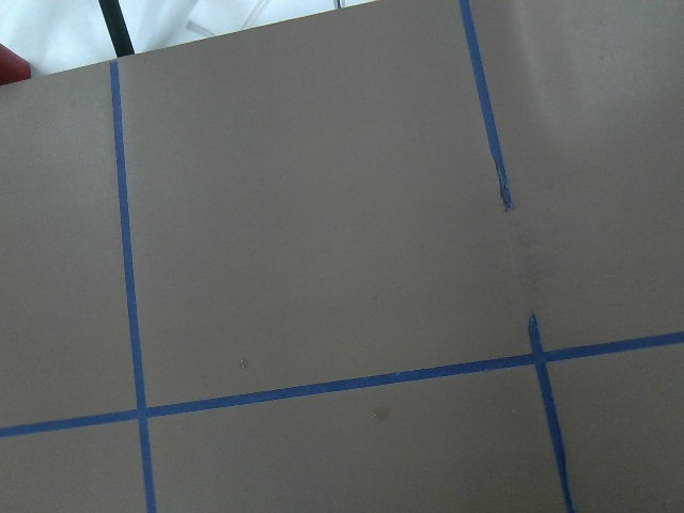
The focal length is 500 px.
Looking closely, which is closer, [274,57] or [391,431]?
[391,431]

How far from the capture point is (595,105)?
1.603 ft

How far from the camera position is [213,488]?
19.46 inches

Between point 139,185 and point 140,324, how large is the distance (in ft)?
0.498

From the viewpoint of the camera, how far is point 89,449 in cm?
51.8

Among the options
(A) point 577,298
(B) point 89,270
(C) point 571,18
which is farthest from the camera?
(B) point 89,270

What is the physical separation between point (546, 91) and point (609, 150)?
0.277 ft

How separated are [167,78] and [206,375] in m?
0.331

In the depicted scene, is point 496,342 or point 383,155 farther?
point 383,155

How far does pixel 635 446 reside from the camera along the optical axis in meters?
0.446

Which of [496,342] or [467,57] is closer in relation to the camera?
[496,342]

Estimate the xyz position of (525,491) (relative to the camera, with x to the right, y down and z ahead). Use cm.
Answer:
(16.7, 21.2, 45.4)

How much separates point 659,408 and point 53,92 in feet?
2.350

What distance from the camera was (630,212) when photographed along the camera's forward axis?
0.472 meters

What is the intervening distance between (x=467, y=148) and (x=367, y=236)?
0.135 metres

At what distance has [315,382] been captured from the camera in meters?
0.493

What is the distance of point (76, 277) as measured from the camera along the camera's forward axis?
0.544 m

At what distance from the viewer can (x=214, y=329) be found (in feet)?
1.688

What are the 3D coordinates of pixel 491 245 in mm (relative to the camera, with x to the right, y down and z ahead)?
(145, -14, 486)

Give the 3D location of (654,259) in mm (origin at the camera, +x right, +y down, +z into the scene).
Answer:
(292, 0, 463)

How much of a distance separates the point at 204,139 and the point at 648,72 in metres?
0.457

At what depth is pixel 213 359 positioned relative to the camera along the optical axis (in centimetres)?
51.1

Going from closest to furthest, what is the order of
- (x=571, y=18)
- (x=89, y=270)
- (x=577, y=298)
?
(x=577, y=298) < (x=571, y=18) < (x=89, y=270)
